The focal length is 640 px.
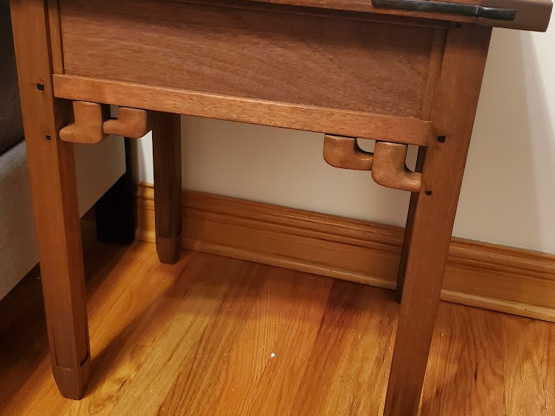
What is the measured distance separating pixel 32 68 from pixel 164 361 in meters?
0.47

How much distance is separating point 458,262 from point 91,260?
648 millimetres

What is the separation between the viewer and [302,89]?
62 cm

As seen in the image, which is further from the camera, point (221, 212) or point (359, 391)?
point (221, 212)

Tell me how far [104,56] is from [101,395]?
0.47 meters

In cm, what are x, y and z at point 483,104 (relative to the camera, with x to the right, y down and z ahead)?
(32, -16, 98)

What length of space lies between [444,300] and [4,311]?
0.73m

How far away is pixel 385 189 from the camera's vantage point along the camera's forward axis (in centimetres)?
109

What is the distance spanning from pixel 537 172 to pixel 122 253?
734 millimetres

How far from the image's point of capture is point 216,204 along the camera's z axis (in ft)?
3.81

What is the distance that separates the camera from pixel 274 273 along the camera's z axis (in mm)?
1158

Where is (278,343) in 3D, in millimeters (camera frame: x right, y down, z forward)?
(2, 207, 988)

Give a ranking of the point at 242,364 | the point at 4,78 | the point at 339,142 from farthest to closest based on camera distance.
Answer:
the point at 242,364, the point at 4,78, the point at 339,142

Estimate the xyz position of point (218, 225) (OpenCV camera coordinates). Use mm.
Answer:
(-110, 32, 1181)

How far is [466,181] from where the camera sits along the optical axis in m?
1.04

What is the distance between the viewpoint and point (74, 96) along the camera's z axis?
675 mm

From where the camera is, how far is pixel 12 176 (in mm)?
799

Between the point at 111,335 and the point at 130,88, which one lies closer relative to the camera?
the point at 130,88

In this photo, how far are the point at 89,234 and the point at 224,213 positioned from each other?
0.90 feet

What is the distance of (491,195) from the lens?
1.04 metres

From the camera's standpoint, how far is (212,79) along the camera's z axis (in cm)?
64

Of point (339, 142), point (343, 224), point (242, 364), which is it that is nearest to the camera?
point (339, 142)

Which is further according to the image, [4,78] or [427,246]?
[4,78]
